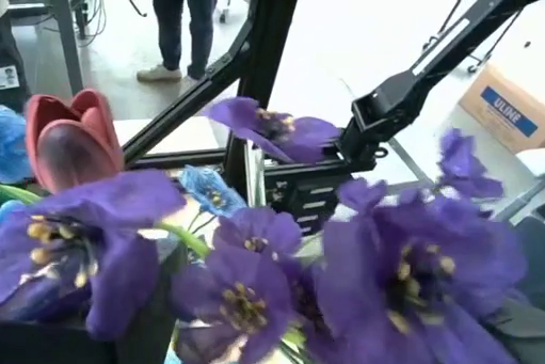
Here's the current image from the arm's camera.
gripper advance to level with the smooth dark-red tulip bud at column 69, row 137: 2.3cm
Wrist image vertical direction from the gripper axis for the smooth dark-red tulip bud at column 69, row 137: up
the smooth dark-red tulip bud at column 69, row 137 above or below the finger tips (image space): above
